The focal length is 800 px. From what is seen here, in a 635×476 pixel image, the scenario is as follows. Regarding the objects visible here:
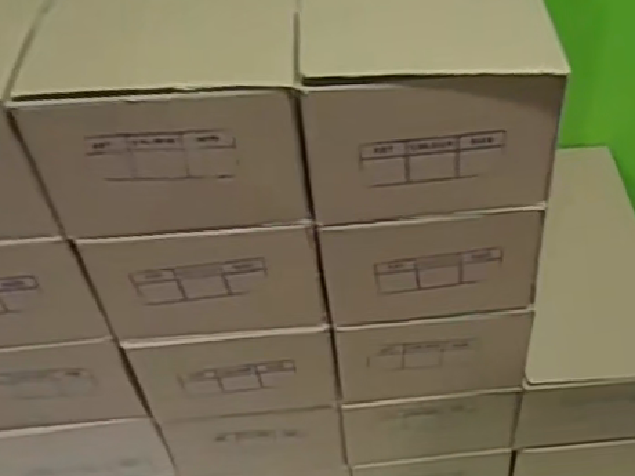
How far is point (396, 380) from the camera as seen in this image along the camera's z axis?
59.0 centimetres

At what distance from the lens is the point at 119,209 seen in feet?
1.527

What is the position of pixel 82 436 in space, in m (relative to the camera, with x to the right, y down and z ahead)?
(-0.171, 0.146, 0.621)

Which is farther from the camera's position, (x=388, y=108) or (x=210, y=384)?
(x=210, y=384)

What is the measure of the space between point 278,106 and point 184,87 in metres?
0.047

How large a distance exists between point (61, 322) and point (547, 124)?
1.068ft

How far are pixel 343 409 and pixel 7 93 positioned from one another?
13.37 inches

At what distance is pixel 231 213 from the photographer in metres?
0.463

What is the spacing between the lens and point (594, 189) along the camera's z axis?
2.175 feet

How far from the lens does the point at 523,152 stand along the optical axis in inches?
17.10

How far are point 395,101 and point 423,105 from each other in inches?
0.60

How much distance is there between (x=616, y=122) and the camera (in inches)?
29.71

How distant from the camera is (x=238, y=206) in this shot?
45.8cm

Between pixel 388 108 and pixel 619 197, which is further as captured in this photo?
pixel 619 197

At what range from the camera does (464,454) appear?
0.670 metres

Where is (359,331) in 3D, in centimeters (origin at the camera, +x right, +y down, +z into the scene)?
(3.0, 6.4, 55.1)

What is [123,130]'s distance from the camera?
16.74 inches

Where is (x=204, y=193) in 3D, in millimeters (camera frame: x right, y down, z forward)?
(-61, -25, 455)

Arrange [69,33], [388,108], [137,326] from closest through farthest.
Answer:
[388,108]
[69,33]
[137,326]

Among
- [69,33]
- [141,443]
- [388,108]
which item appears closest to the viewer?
[388,108]

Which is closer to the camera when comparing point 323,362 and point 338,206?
point 338,206

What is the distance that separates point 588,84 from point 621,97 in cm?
3.8

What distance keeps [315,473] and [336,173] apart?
13.64 inches
